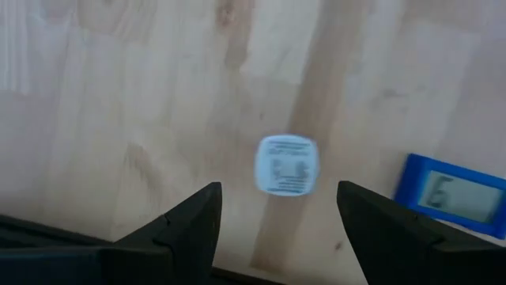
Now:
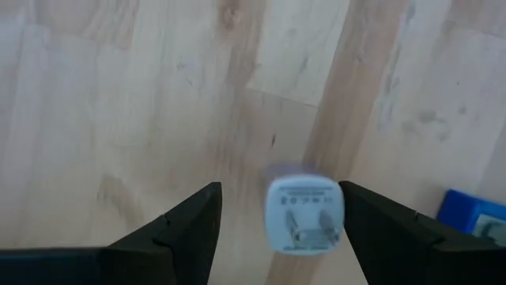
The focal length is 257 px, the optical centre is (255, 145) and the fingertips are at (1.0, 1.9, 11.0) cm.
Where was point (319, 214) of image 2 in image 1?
[299, 163]
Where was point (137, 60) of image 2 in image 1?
[155, 53]
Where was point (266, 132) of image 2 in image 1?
[256, 107]
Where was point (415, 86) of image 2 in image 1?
[378, 67]
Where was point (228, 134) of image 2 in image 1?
[225, 111]
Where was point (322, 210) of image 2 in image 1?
[302, 162]
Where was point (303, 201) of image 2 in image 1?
[286, 153]
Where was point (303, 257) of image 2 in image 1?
[288, 199]
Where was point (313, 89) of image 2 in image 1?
[293, 70]
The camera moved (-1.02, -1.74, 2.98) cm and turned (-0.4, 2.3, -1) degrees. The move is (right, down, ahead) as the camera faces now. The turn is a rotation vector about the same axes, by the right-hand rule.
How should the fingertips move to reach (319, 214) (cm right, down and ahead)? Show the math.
Same point in image 1: (299, 163)
Lens distortion: small
Without the rotation = (299, 163) rotated by (0.4, -2.3, 1) degrees = (288, 162)
Disparity in y = 162 - 214 = -52 px
Pixels from centre = 162 - 145 = 17 px
Depth = (focal length * move down - pixels from centre * move ahead) / disparity = (257 * (-1.74) - 17 * 2.98) / (-52) = (-447.18 - 50.66) / (-52) = -497.84 / (-52) = 9.6 cm
Right of the camera = (x - centre x) * depth / focal length = (319 - 255) * 9.6 / 257 = 2.4 cm
Down from the camera = (y - centre y) * depth / focal length = (214 - 145) * 9.6 / 257 = 2.6 cm
Offset = (right, down, depth) - fingertips = (2.4, 2.6, 9.6) - (1.0, 1.9, 11.0) = (1.4, 0.7, -1.4) cm
Would closing now pinch that exact spot? yes
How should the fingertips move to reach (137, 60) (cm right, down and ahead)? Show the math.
Same point in image 1: (155, 53)
Lens distortion: small, but the shift is too small to rely on once the turn is undone
Depth by eye ≈ 11.7 cm
Right of the camera = (x - centre x) * depth / focal length = (137 - 255) * 11.7 / 257 = -5.4 cm
Down from the camera = (y - centre y) * depth / focal length = (60 - 145) * 11.7 / 257 = -3.9 cm
Offset = (right, down, depth) - fingertips = (-5.4, -3.9, 11.7) - (1.0, 1.9, 11.0) = (-6.4, -5.8, 0.7) cm
Would closing now pinch that exact spot? no
